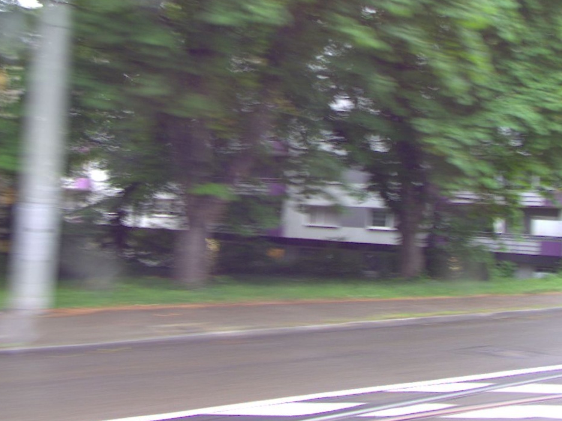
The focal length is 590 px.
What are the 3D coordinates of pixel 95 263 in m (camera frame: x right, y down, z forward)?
(-7.08, 1.93, 21.69)

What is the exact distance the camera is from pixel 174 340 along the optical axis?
9.08 metres

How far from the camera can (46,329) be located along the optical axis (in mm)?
8758

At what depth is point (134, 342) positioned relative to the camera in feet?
29.0

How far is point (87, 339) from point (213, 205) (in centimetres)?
679

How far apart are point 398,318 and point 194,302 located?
4.35 meters

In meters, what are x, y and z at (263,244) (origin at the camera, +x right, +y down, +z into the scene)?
(-1.37, 2.28, 41.16)

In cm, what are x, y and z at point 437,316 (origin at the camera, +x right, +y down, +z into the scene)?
(341, 229, 1379)

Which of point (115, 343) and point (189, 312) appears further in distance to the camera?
point (189, 312)

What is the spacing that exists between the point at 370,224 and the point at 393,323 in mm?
27274

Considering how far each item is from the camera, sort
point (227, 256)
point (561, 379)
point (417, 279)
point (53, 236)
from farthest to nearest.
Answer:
1. point (227, 256)
2. point (417, 279)
3. point (53, 236)
4. point (561, 379)

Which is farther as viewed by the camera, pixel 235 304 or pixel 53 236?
pixel 53 236

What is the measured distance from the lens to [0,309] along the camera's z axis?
9.93m

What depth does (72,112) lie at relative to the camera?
13.6 m

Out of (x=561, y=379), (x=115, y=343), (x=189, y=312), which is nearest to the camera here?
(x=561, y=379)

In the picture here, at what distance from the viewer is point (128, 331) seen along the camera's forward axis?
30.1ft

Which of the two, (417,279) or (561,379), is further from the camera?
(417,279)

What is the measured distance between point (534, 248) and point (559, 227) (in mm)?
1682

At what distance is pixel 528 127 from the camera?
751 inches

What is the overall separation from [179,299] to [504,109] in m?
11.4

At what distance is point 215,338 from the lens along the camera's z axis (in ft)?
30.6

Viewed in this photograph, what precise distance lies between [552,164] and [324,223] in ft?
67.7

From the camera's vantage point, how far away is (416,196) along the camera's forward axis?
23.8 meters
